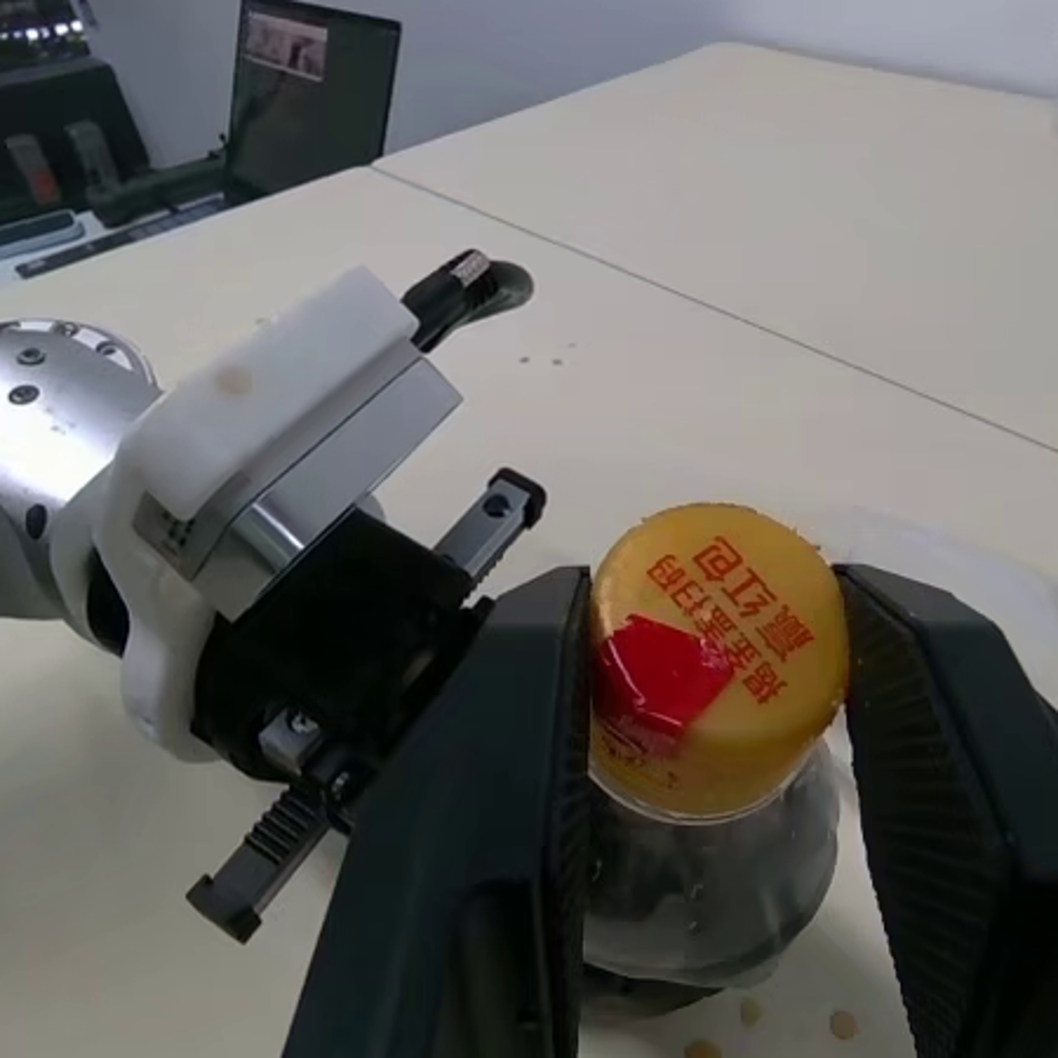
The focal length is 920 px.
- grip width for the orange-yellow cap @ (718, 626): 2.4 cm
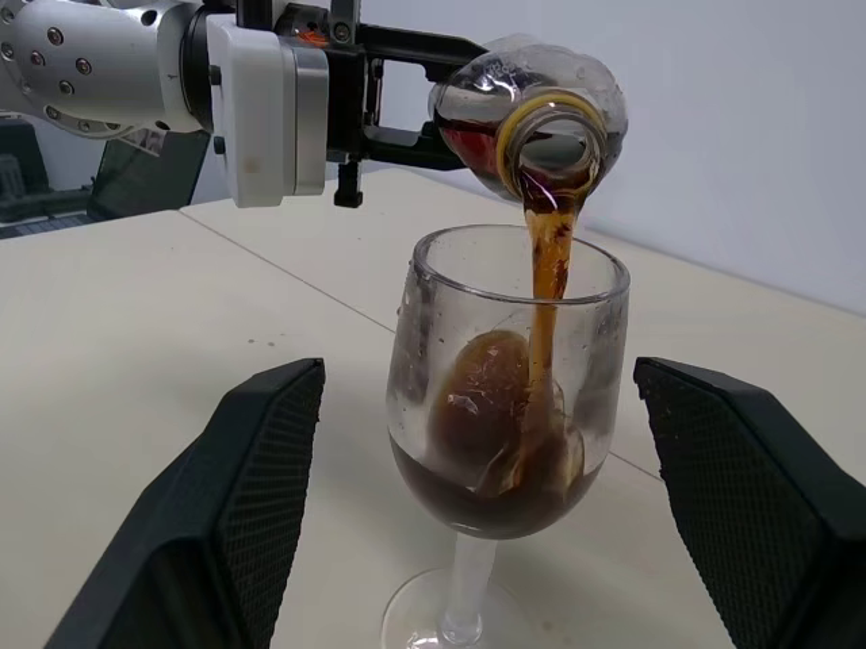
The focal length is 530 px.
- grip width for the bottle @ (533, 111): 4.6 cm
